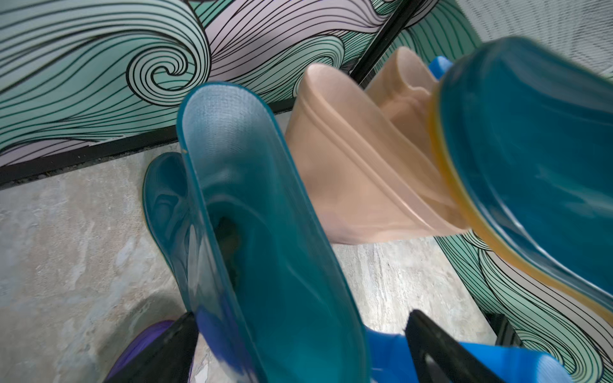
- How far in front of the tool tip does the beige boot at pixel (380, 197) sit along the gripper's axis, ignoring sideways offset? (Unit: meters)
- ~0.092 m
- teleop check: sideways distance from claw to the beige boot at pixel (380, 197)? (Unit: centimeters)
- 6.3 cm right
